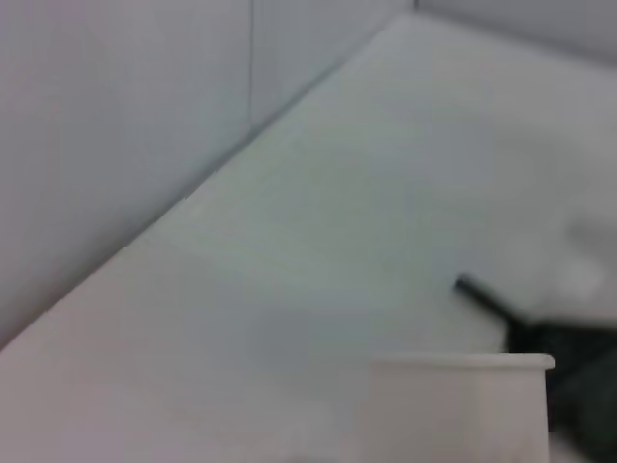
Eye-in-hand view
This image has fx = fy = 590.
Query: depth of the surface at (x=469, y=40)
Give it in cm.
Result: around 68.2 cm
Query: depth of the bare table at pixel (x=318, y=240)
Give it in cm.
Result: around 43.0 cm
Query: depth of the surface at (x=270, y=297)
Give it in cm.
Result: around 38.7 cm
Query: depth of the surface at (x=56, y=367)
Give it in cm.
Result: around 33.7 cm
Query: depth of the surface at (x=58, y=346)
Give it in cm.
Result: around 34.7 cm
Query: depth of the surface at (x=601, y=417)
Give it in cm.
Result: around 31.7 cm
